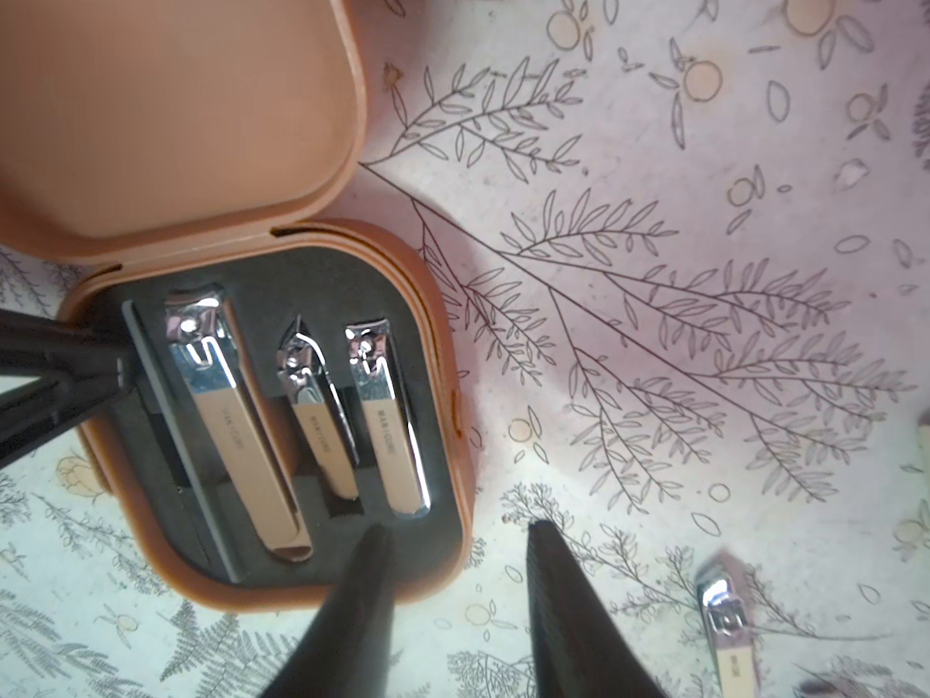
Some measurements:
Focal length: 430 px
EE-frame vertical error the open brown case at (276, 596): Down by 0.06 m.
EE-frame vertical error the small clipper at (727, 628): Down by 0.05 m.
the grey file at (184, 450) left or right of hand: Left.
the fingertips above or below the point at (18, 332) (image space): Below.
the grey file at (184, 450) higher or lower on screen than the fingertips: Higher.
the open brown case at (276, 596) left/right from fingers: Left by 0.06 m.
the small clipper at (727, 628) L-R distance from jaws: Right by 0.08 m.
